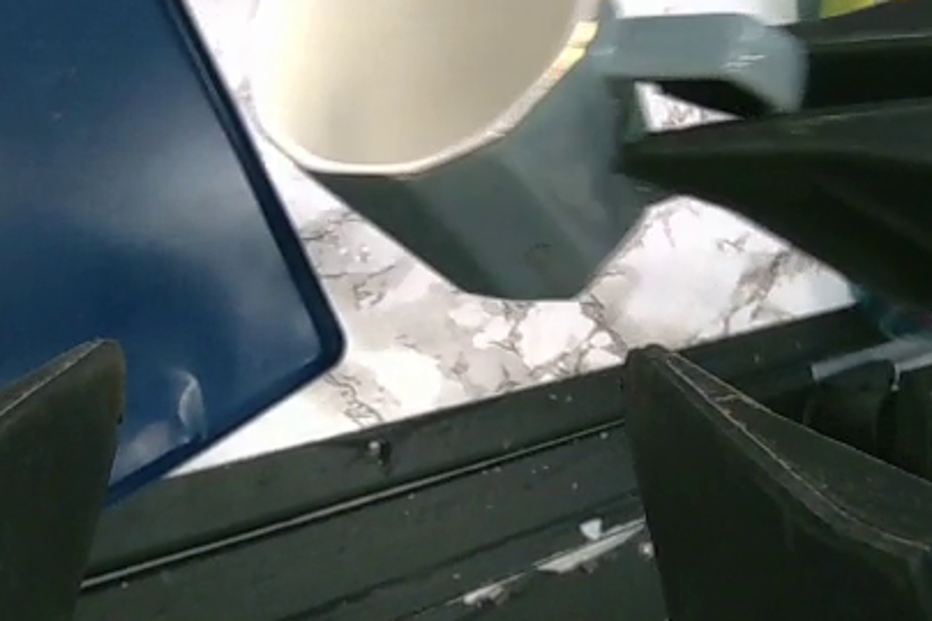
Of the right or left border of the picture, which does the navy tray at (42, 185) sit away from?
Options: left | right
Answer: right
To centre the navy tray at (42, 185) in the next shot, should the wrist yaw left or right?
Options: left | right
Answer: left
